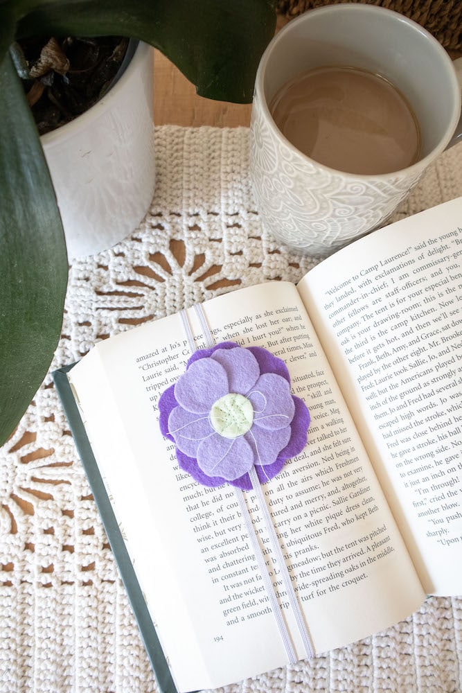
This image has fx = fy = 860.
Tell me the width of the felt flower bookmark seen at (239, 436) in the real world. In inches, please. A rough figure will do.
3 in

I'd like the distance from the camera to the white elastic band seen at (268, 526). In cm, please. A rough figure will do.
45 cm

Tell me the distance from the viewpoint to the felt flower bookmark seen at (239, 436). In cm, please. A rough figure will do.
45 cm

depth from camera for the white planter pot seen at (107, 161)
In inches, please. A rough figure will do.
17 in

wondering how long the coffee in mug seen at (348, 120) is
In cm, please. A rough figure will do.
8 cm

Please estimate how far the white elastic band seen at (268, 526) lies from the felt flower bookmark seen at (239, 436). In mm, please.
49 mm

